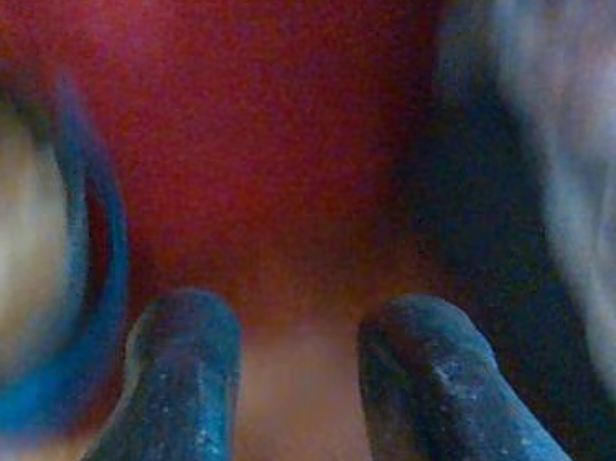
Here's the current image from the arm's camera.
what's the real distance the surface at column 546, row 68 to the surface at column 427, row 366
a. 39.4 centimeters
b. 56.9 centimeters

a

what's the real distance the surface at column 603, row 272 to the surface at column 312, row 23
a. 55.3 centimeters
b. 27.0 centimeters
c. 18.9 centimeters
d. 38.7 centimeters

b

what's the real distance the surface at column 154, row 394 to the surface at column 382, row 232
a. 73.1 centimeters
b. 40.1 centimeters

a

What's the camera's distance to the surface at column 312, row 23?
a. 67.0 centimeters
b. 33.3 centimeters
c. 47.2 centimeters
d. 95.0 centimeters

c

